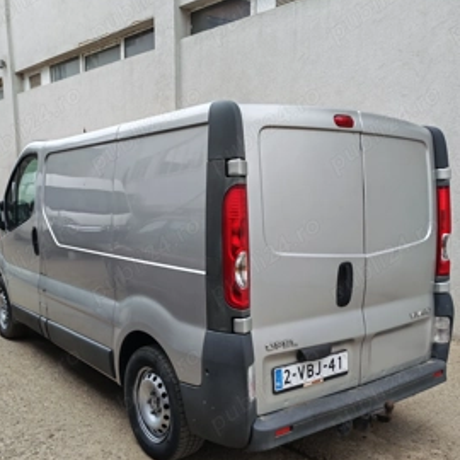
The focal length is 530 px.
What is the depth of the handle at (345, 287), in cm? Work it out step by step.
Endpoints: (346, 262), (343, 307)
Actual span ≈ 24.0 cm
Apparent span = √((346 − 343)² + (307 − 262)²) = 45 px
Depth = focal length × actual span / apparent span = 530 × 24.0 / 45 = 282.7 cm
